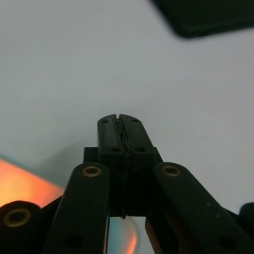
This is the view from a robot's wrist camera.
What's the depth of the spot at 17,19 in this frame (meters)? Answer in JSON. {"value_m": 0.194}
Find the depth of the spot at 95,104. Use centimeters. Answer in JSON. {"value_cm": 16.1}
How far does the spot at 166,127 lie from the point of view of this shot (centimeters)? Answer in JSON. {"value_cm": 16.0}
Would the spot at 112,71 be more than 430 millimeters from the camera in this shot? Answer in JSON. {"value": false}
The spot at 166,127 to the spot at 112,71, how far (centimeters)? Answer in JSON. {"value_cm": 6.0}
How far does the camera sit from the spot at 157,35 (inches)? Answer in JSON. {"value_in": 8.2}
